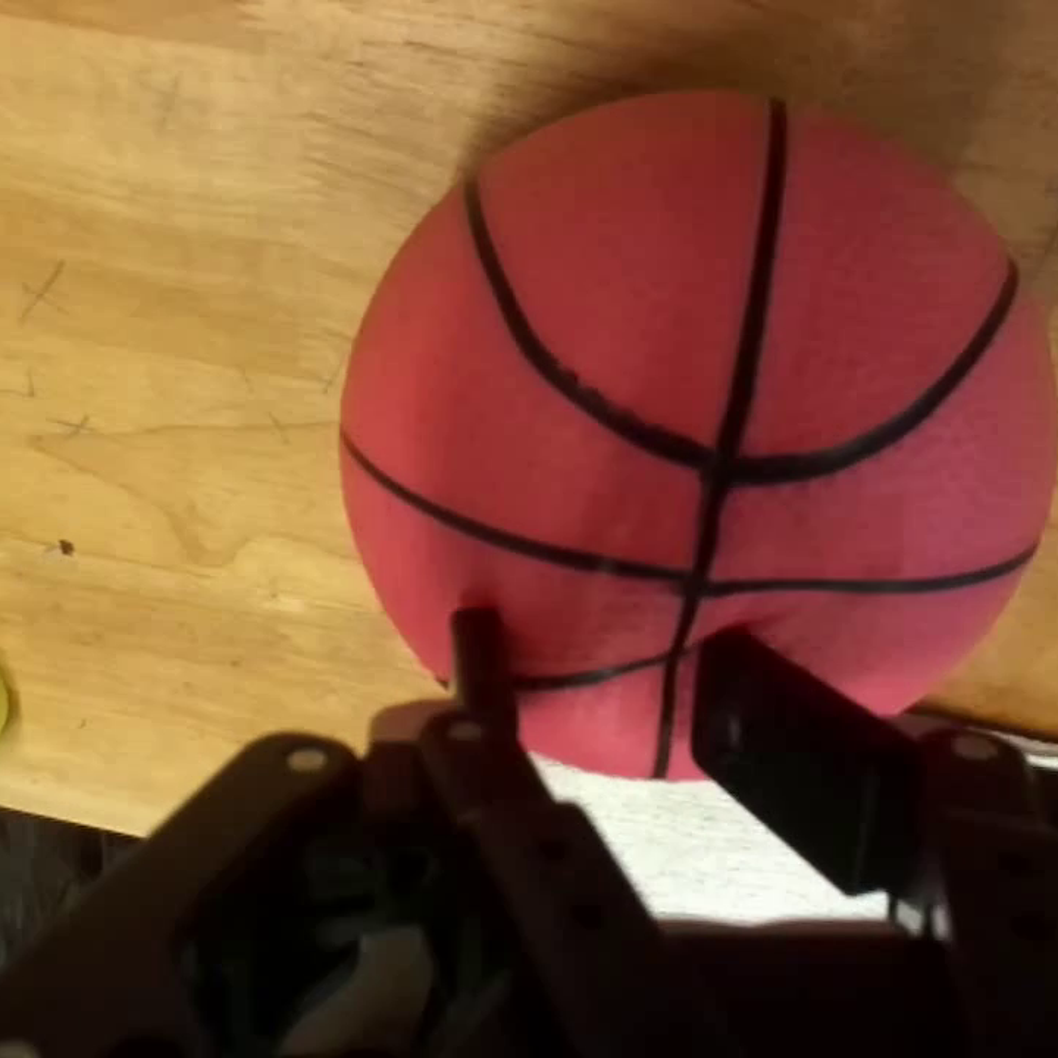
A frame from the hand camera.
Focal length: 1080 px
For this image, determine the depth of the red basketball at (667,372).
14.5 cm

